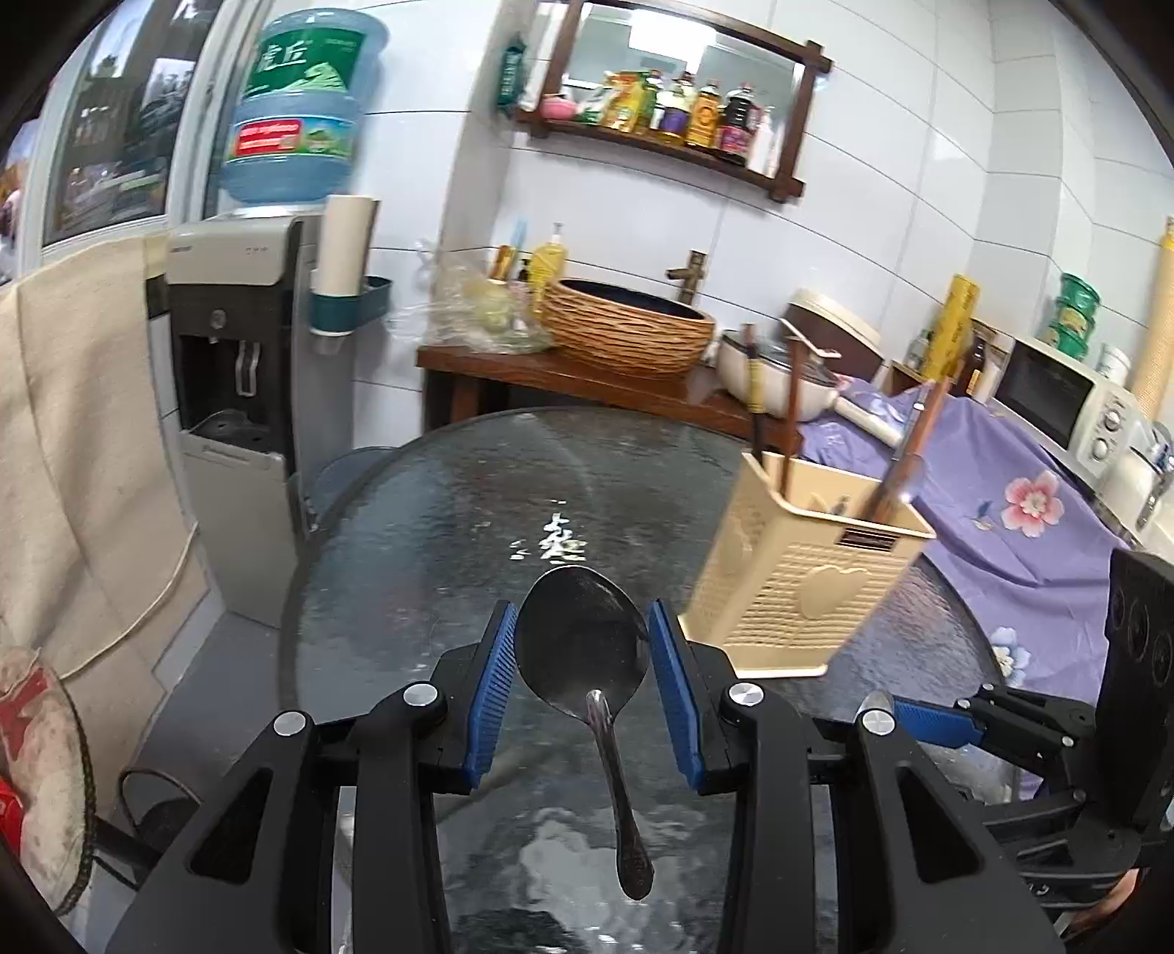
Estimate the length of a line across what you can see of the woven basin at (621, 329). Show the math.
Real span ~ 33.7 cm
Edges: (543, 310), (703, 351)
Span in pixels = sqrt((703 - 543)**2 + (351 - 310)**2) = 165 px
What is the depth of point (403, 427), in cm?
95.3
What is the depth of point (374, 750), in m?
0.06
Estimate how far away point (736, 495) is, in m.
0.28
